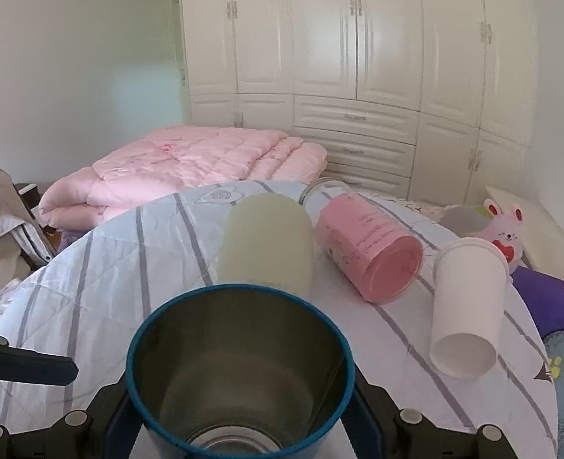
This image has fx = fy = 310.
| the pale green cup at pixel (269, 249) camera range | 20.8 cm |
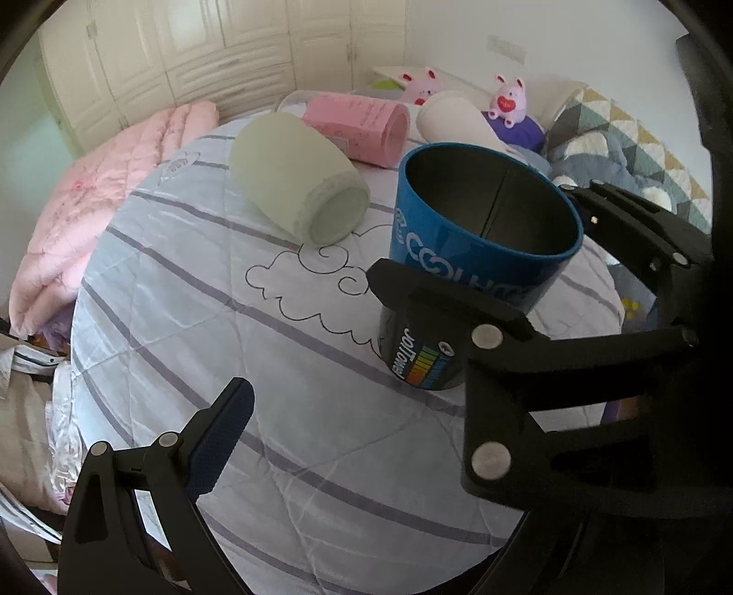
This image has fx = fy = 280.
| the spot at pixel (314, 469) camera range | 12.6 cm |
